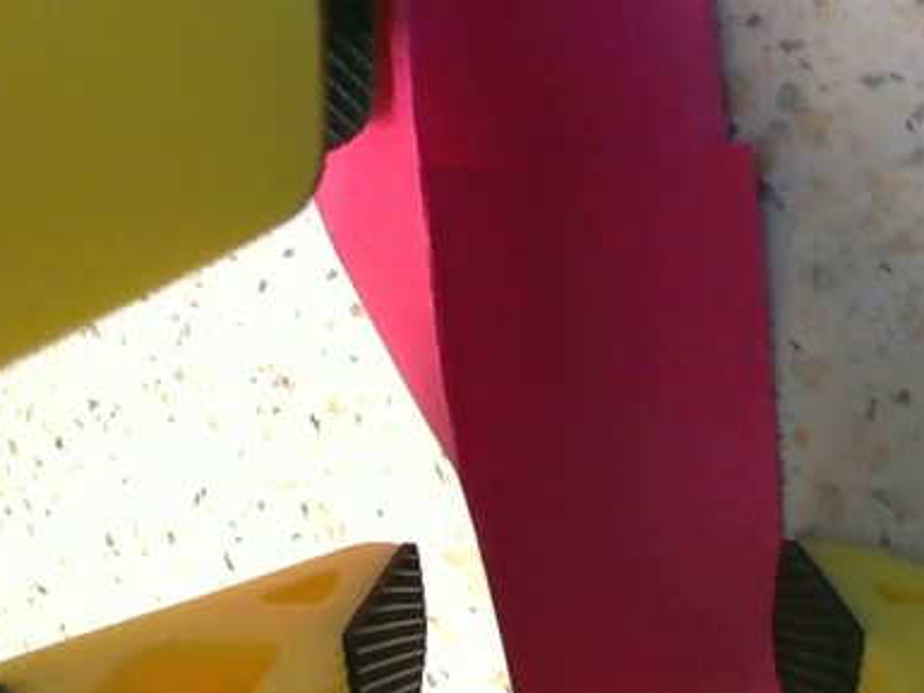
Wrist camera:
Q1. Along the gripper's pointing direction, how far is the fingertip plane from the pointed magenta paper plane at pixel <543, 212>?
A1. 14 millimeters

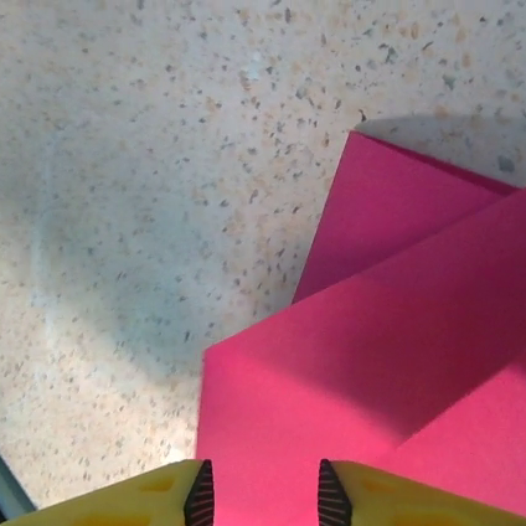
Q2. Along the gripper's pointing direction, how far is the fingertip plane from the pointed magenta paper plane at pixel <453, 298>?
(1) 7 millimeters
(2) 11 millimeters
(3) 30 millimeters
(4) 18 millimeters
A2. 3

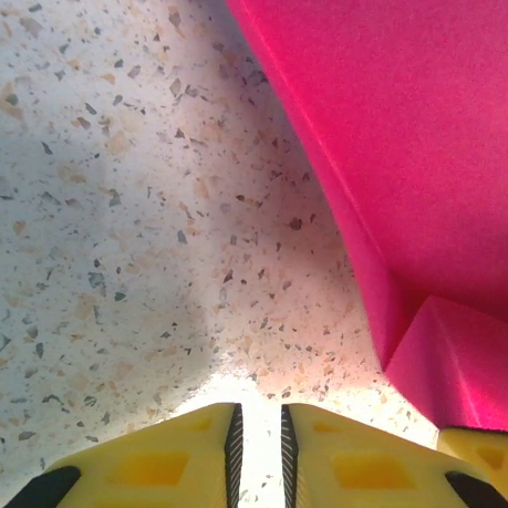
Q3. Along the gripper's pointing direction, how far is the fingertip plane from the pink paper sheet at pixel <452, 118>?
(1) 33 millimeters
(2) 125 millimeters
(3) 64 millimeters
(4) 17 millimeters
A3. 1

